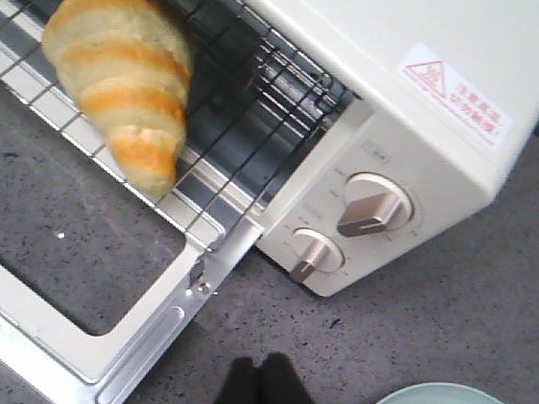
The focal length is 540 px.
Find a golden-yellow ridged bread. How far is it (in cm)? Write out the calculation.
Position in the image: (119, 52)
Endpoints: (87, 115), (189, 44)
Span in pixels = sqrt((189 - 87)**2 + (115 - 44)**2) = 124 px
Actual span ~ 7.1 cm
Depth = focal length * actual span / span in pixels = 540 * 7.1 / 124 = 30.9 cm
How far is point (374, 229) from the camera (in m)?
0.256
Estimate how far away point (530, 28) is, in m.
0.269
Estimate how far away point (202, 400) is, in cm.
36.2
